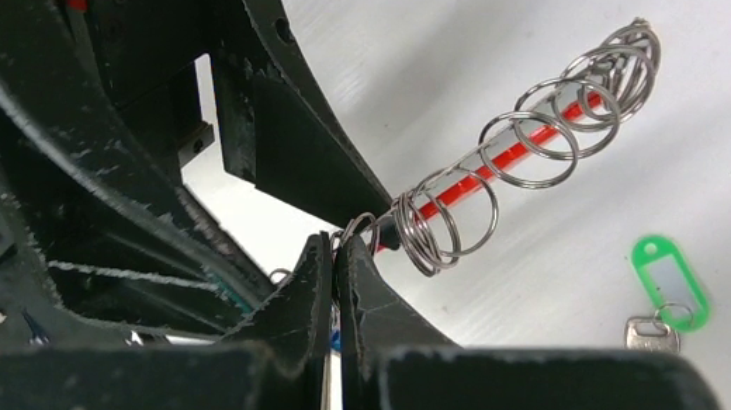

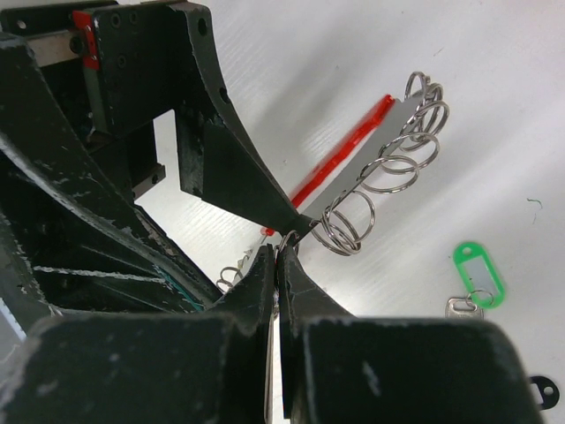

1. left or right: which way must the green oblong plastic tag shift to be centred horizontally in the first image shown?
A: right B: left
B: left
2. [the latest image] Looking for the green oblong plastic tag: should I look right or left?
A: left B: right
B: right
